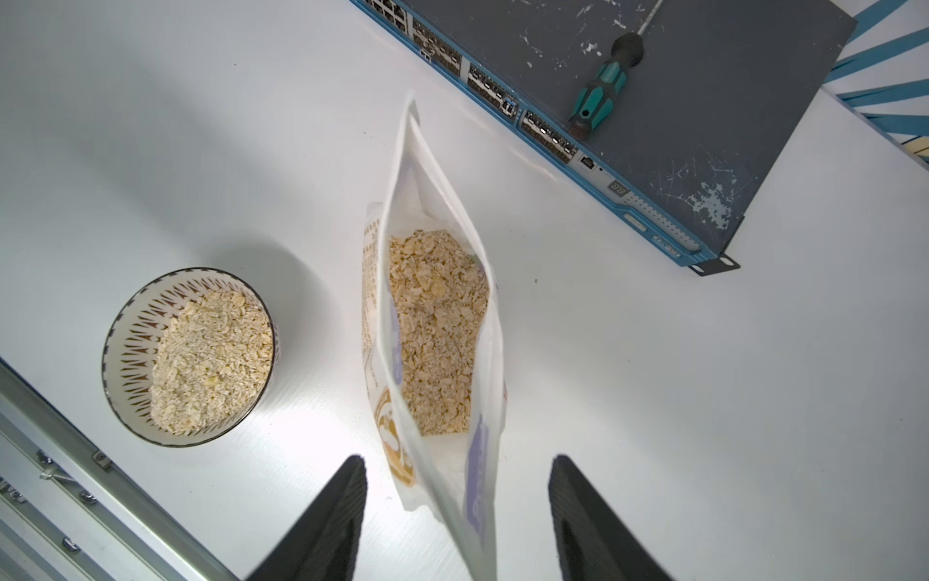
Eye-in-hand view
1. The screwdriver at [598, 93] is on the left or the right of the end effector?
right
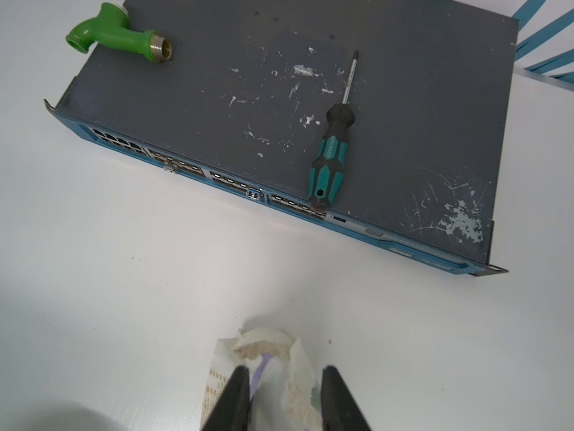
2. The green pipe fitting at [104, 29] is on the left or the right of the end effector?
left
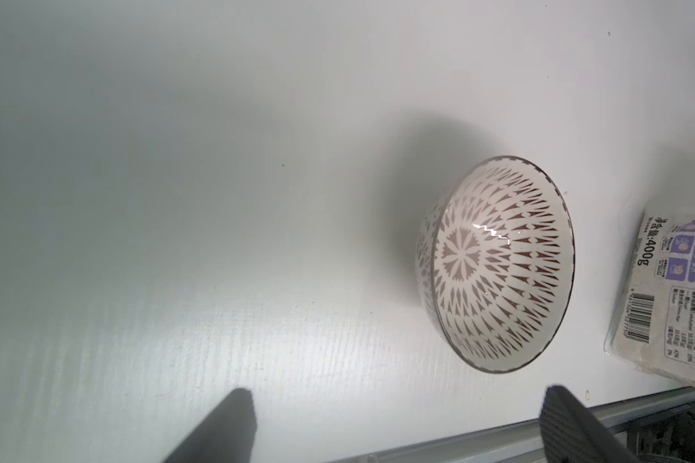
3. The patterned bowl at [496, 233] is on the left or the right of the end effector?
right
